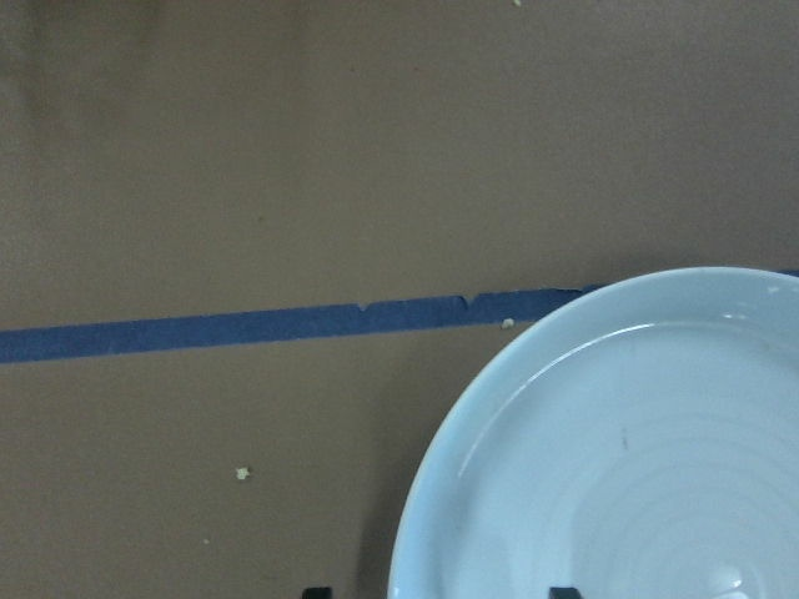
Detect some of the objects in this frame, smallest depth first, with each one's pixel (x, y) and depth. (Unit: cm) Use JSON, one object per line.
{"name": "white plate", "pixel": [639, 439], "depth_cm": 16.9}
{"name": "blue tape strip", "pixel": [61, 342], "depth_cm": 17.2}

